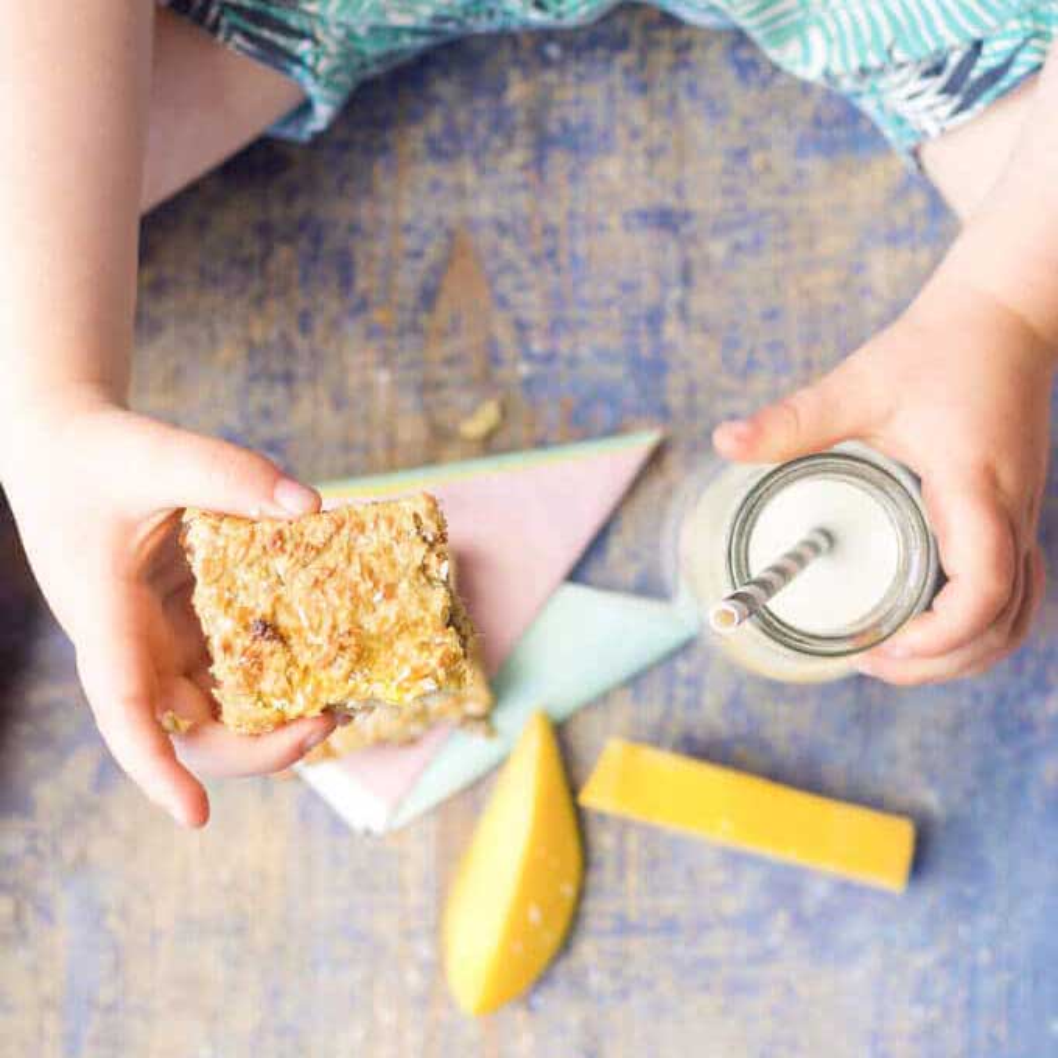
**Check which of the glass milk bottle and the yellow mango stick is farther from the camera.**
yellow mango stick

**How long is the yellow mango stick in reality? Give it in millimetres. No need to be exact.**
93

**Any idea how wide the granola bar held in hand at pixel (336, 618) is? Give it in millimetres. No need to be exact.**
66

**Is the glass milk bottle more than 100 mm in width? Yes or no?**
No

